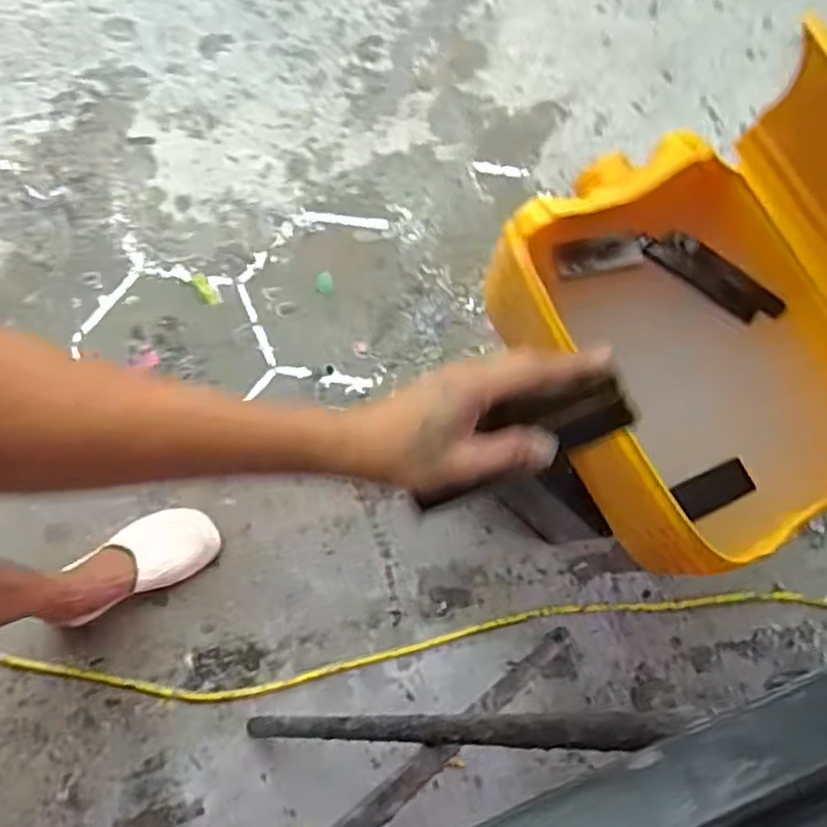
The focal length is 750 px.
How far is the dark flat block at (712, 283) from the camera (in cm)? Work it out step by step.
Opposite edges: (647, 236), (771, 318)
True span ~ 15.2 cm
Apparent span = sqrt((771 - 647)**2 + (318 - 236)**2) = 149 px
Depth = focal length * true span / apparent span = 750 * 15.2 / 149 = 76.5 cm
